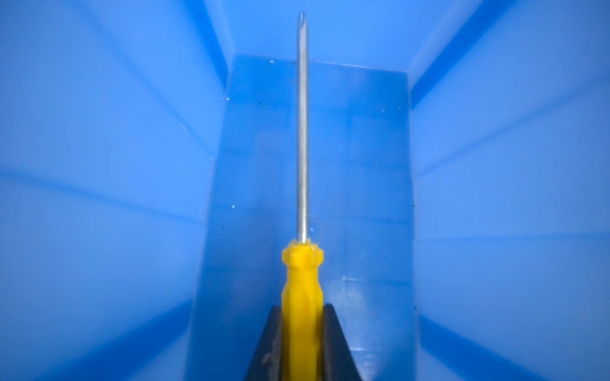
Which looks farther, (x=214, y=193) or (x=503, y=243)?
(x=214, y=193)

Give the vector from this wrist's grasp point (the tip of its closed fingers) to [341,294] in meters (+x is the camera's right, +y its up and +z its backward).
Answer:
(0.024, -0.003, -0.030)

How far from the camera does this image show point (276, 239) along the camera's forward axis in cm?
12.8

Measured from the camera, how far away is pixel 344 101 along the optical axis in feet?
0.481

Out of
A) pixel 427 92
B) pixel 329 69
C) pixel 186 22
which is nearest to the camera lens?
pixel 186 22

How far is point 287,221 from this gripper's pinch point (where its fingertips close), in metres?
0.051

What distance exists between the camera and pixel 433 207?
0.117m

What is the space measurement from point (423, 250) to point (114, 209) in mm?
140

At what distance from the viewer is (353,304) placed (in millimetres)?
123

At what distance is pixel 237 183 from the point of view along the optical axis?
13.3 centimetres

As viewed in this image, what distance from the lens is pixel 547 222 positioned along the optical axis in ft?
0.217

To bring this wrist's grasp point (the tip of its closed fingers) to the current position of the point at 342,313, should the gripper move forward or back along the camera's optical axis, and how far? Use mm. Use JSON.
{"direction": "forward", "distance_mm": 28}

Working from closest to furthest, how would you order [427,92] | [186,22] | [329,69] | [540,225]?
[540,225]
[186,22]
[427,92]
[329,69]

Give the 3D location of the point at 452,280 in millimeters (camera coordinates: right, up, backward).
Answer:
(71, -38, -100)

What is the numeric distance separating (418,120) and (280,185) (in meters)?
0.096

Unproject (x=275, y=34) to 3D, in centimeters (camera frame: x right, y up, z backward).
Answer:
(-1.6, 9.3, -13.3)

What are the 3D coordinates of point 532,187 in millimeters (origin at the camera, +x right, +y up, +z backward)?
(77, 2, -71)

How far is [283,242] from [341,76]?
0.114 meters

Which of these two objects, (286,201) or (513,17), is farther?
(286,201)

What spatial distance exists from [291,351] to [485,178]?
3.80 inches

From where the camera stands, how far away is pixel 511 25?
3.22 inches

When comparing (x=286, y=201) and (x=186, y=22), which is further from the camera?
(x=286, y=201)

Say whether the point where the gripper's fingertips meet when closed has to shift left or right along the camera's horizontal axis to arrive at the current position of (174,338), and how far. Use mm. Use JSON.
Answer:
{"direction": "left", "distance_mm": 59}

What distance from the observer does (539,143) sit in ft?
0.228

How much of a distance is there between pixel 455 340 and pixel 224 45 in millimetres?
193

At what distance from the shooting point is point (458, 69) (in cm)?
10.6

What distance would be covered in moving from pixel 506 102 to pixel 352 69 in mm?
96
